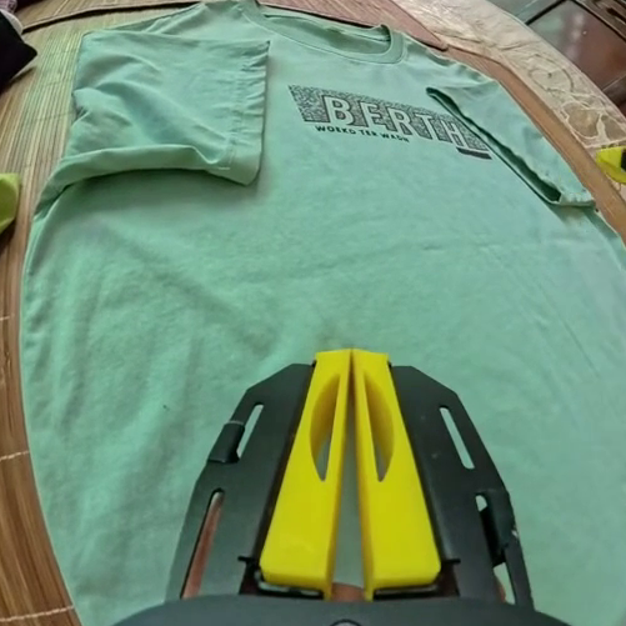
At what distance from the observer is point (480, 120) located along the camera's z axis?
445 mm

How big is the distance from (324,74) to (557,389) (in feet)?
1.39

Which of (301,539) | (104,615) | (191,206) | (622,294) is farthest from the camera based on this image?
(622,294)

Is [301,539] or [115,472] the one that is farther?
[115,472]

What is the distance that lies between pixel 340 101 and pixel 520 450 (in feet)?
1.24

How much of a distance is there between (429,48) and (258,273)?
2.224ft

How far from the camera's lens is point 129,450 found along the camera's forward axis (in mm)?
156

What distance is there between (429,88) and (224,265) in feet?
1.41

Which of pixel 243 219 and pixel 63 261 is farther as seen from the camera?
pixel 243 219

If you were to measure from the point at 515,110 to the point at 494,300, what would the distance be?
1.547 ft

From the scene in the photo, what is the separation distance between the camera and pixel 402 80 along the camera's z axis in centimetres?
43.6

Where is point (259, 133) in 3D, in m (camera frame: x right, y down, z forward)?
(-0.049, -0.157, 0.288)

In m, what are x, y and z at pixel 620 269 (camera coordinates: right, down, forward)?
(0.435, -0.079, 0.382)

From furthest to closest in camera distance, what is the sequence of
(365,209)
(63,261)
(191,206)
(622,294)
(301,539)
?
(622,294) → (365,209) → (191,206) → (63,261) → (301,539)

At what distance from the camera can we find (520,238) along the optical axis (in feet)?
1.07

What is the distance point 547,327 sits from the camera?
273mm

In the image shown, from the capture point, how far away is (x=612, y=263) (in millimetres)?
382

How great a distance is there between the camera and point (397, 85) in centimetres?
42.0

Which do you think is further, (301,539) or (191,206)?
(191,206)

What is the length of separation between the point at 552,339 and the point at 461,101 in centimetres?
39.7

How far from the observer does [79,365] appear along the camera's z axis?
0.555ft

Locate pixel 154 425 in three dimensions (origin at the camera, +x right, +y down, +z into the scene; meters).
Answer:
(-0.083, 0.055, 0.165)

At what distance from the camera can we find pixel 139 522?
0.458ft
